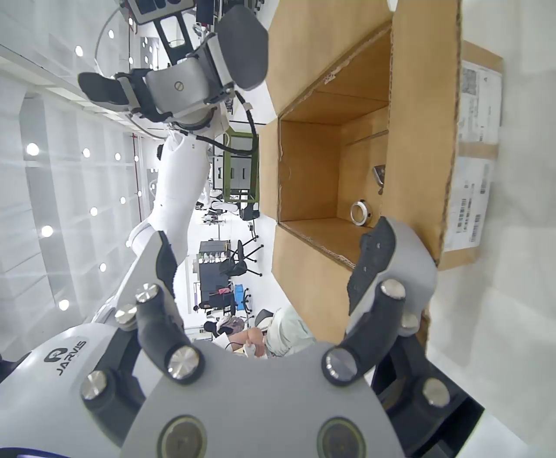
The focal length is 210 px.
The scene depth at the spot at (x=212, y=376) is 0.055 m.
The z-distance from the camera to the spot at (x=482, y=271) is 0.228 m.
The spot at (x=93, y=268) lies at roughly 4.827 m from the camera.
Looking through the camera, the spot at (x=350, y=438) is about 0.045 m away.
The distance between the lens and the spot at (x=51, y=255) is 3.871 m.
The z-distance from the camera to the spot at (x=61, y=120) is 4.260 m.
A straight line from the spot at (x=350, y=438) to the spot at (x=93, y=268) would be 6.470 m long.
Between the spot at (x=51, y=255) and the spot at (x=213, y=116), the distance is 5.608 m.
